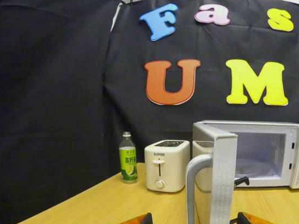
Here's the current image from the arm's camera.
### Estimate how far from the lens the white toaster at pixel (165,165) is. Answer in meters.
0.479m

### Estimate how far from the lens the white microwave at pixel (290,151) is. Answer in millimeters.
372mm

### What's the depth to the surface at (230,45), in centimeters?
83.1cm

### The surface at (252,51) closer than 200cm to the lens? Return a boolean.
true

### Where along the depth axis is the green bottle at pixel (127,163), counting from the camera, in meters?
0.574m

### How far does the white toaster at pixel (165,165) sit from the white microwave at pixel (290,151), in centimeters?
38.2cm

